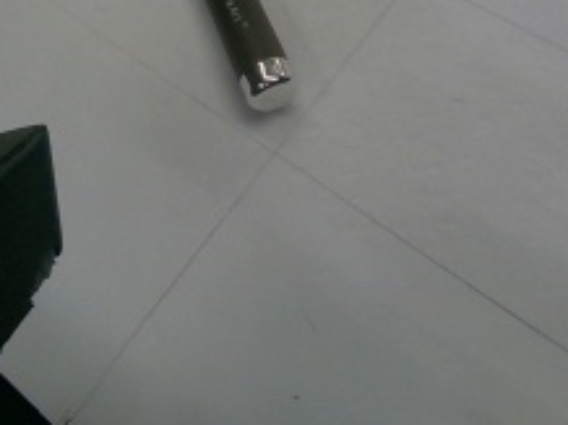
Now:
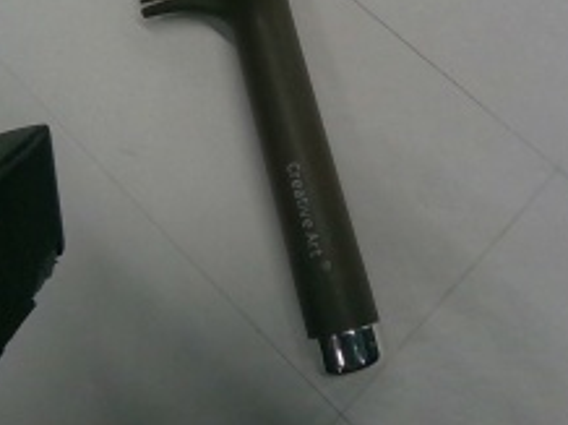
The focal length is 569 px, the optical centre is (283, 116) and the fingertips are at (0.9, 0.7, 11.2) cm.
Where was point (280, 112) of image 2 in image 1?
out of view
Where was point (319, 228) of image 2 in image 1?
[238, 4]
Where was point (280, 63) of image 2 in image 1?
out of view
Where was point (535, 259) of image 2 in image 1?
[407, 31]
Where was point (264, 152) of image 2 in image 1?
out of view
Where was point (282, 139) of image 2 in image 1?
out of view
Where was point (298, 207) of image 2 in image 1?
out of view
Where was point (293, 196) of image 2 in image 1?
out of view
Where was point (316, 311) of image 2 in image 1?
[243, 53]
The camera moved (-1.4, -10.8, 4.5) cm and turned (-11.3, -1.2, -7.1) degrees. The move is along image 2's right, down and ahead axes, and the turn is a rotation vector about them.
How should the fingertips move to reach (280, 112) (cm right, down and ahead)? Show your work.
Same point in image 1: out of view, so can't triangulate
Depth: about 15.6 cm
Right of the camera = (x - centre x) * depth / focal length = (280 - 283) * 15.6 / 569 = -0.1 cm
Down from the camera = (y - centre y) * depth / focal length = (112 - 116) * 15.6 / 569 = -0.1 cm
From the fingertips = (right, down, depth) - fingertips = (-0.1, -0.1, 15.6) - (0.9, 0.7, 11.2) = (-1.0, -0.8, 4.4) cm
Is that point where the fingertips would close? no
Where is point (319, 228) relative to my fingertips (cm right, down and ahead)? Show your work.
Same point in image 1: (238, 4)
Lens distortion: small
Without the rotation = (238, 4) rotated by (11.3, 1.2, 7.1) degrees = (270, -123)
Shift in y = -123 - 228 = -351 px
Pixels from centre = -123 - 116 = -239 px
Depth = (focal length * move down - pixels from centre * move ahead) / shift = (569 * (-10.8) - (-239) * 4.5) / (-351) = (-6145.2 - (-1075.5)) / (-351) = -5069.7 / (-351) = 14.4 cm
Right of the camera = (x - centre x) * depth / focal length = (319 - 283) * 14.4 / 569 = 0.9 cm
Down from the camera = (y - centre y) * depth / focal length = (228 - 116) * 14.4 / 569 = 2.8 cm
From the fingertips = (right, down, depth) - fingertips = (0.9, 2.8, 14.4) - (0.9, 0.7, 11.2) = (0.0, 2.1, 3.2) cm
Is that point where the fingertips would close? no
